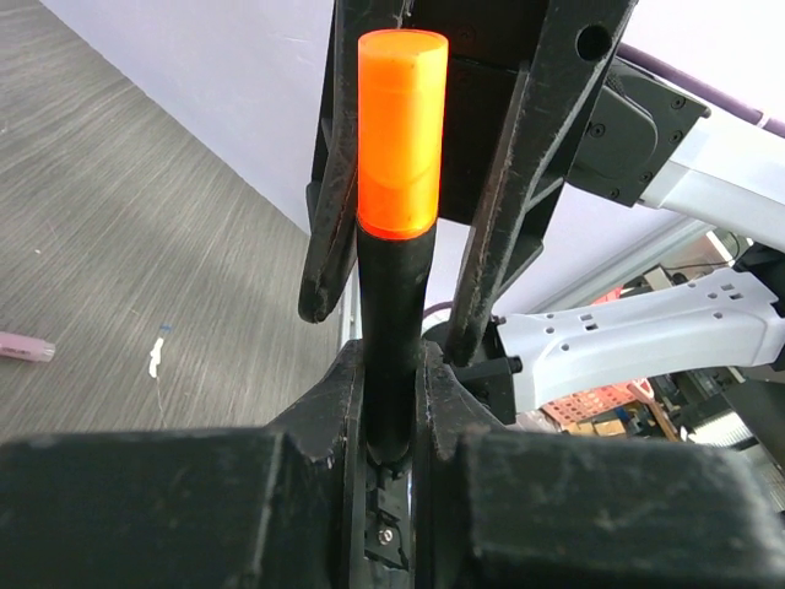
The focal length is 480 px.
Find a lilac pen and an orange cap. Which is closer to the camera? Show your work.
Lilac pen: pixel (15, 346), depth ~ 23.7 cm
Orange cap: pixel (401, 66), depth ~ 6.5 cm
Depths: 6.5 < 23.7
Closer to the camera: orange cap
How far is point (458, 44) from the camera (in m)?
0.138
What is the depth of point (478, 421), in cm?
8.5
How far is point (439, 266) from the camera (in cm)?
69.5
